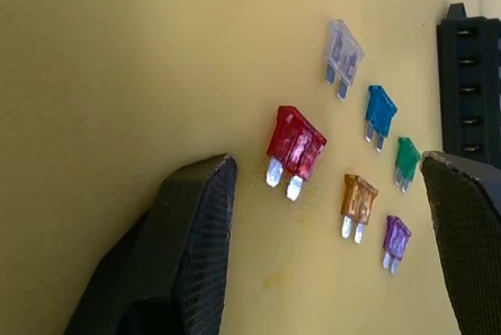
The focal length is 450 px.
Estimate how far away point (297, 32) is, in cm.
11.4
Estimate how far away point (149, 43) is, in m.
0.08
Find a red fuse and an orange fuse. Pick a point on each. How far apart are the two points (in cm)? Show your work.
Red fuse: pixel (298, 143), depth ~ 11.8 cm
Orange fuse: pixel (360, 194), depth ~ 15.0 cm
Difference across the image ~ 2.8 cm
Depth difference = 15.0 - 11.8 = 3.2 cm
Straight-line distance = sqrt(difference across the image**2 + depth difference**2) = sqrt(2.8**2 + 3.2**2) = 4.3 cm
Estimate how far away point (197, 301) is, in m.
0.06
